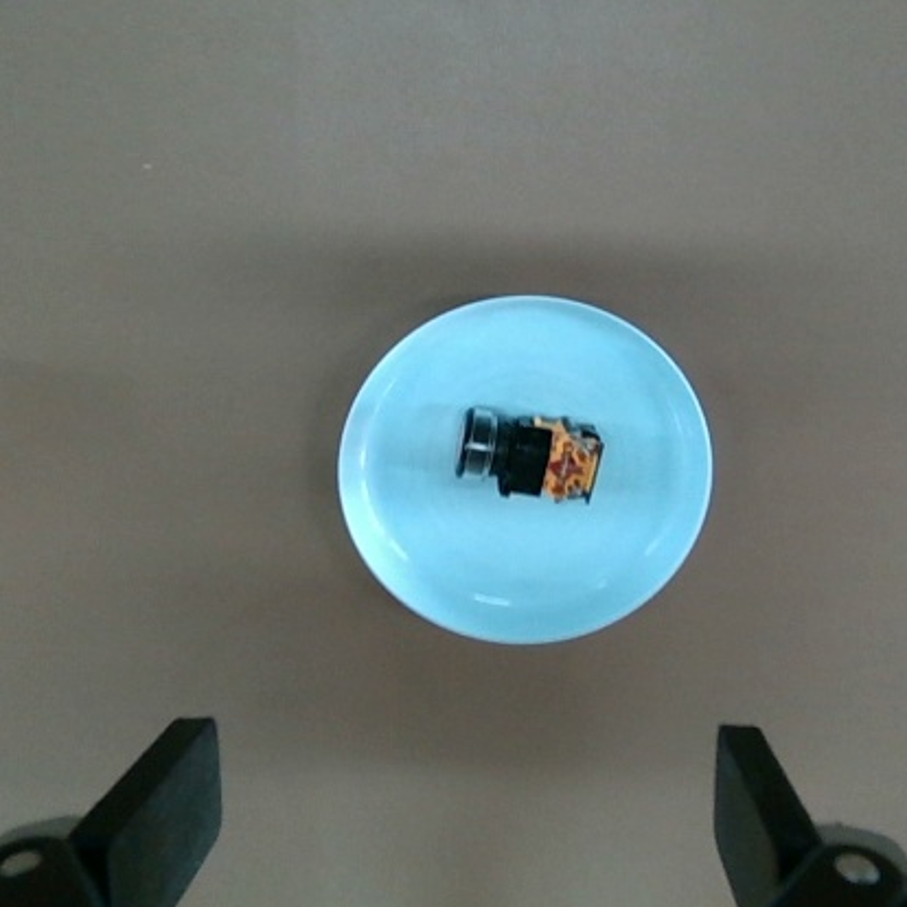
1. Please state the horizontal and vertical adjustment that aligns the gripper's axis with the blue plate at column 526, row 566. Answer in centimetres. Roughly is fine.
right by 1 and down by 4
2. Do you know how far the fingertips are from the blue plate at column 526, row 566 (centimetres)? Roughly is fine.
29
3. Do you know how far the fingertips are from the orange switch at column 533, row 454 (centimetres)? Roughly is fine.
24
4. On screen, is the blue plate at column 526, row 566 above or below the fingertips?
above
